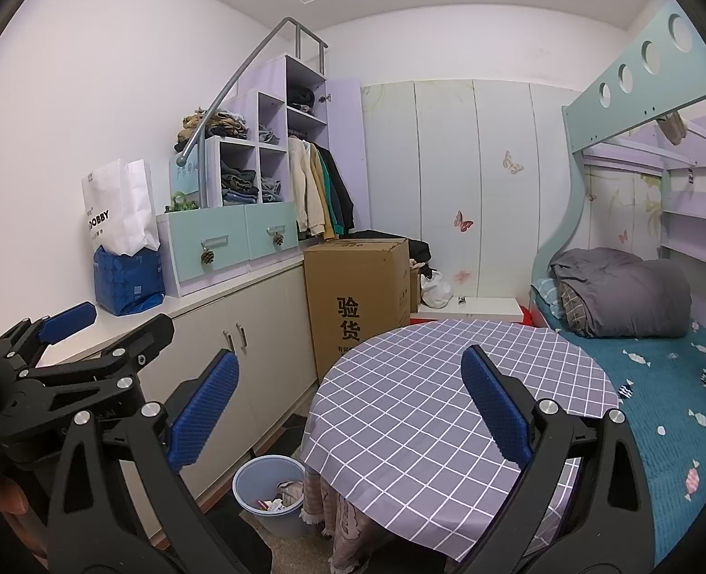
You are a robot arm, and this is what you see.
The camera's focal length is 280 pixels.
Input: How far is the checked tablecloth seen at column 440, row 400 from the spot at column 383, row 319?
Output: 0.84 m
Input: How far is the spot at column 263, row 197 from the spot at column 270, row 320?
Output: 0.57 m
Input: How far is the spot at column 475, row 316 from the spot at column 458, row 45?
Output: 1.78 m
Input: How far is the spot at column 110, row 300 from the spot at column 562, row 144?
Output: 2.37 m
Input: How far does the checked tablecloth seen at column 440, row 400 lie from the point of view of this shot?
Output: 0.42 m
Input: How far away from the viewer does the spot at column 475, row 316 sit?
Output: 1.48 m
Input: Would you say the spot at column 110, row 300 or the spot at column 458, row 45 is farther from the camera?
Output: the spot at column 458, row 45
